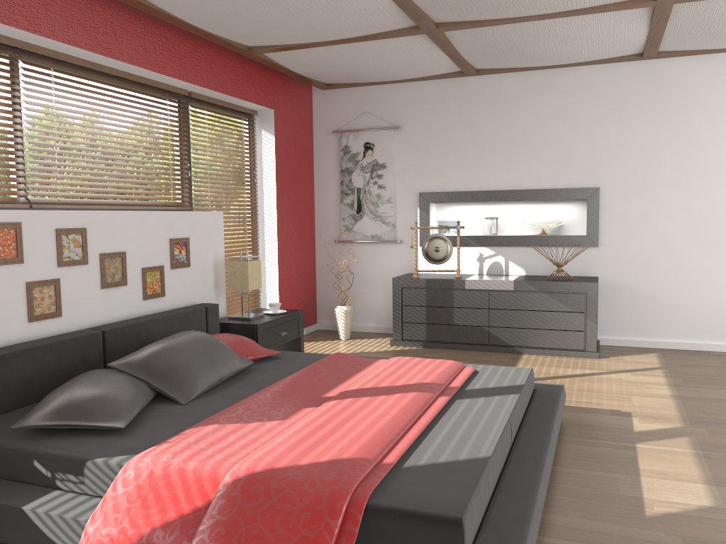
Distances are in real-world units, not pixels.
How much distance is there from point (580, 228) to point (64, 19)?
438 centimetres

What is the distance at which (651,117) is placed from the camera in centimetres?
521

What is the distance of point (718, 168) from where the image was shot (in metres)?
5.07

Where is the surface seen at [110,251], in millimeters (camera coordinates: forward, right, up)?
(3608, -1446, 116)

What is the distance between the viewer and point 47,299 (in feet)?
10.5

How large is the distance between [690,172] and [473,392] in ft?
11.0

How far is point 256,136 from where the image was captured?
5639 mm

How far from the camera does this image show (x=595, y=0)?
3.59 metres

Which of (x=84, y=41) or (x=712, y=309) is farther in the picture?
(x=712, y=309)

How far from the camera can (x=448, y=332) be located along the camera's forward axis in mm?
5405

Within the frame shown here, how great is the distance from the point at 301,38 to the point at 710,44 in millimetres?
2943

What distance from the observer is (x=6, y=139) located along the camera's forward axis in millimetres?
3274

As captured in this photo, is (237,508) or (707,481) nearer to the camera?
(237,508)

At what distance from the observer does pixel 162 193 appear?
4.44m

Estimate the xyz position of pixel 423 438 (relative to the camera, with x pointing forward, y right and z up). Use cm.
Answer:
(236, 23, -63)

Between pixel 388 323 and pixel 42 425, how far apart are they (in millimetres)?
4063

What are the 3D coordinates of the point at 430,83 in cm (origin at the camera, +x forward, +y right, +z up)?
(584, 63, 176)

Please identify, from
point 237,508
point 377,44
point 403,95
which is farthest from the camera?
point 403,95

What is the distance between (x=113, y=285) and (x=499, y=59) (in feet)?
10.7

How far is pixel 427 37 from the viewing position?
436cm

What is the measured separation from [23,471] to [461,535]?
163 centimetres

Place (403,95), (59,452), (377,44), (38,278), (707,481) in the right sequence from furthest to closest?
(403,95)
(377,44)
(38,278)
(707,481)
(59,452)
